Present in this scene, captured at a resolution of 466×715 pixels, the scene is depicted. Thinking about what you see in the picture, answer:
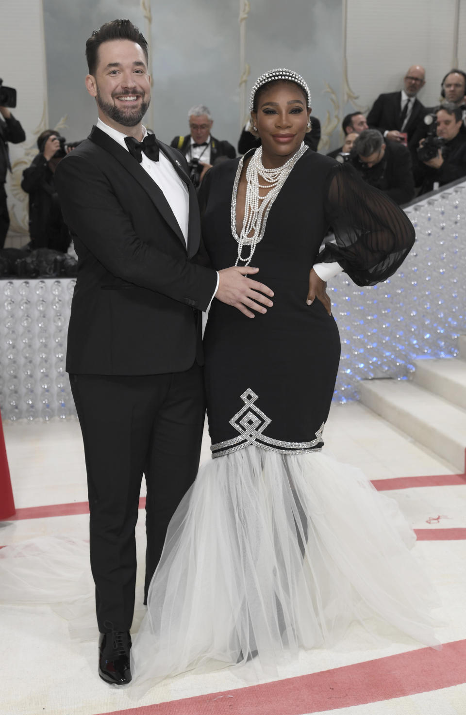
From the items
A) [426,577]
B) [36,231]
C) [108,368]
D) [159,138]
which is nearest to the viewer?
[108,368]

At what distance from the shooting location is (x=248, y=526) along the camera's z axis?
2.02 meters

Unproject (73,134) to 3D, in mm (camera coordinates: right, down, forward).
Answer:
(-1619, -2258, 7473)

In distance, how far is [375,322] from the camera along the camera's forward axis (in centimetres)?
505

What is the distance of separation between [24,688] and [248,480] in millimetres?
820

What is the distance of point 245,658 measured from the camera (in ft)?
6.56

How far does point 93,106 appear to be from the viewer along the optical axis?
750 cm

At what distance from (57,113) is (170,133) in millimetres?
1134

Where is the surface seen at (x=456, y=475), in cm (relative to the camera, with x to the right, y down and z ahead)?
(111, 58, 365)

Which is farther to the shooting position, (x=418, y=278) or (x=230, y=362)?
(x=418, y=278)

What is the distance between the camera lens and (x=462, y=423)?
13.4 ft

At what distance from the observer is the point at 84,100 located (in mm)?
7387

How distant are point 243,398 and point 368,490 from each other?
54 cm

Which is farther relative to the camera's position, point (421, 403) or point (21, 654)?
point (421, 403)

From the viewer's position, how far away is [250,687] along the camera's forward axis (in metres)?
1.97

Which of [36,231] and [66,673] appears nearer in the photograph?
[66,673]

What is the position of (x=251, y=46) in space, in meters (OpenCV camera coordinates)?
(0.19, -3.15, 7.48)

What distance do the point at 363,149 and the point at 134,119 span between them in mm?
3344

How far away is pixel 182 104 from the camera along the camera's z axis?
7492 mm

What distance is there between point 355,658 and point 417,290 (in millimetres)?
3344

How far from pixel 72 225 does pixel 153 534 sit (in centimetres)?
95

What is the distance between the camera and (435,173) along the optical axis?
543 centimetres

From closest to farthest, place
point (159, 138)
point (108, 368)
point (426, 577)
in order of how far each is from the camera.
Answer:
point (108, 368), point (426, 577), point (159, 138)
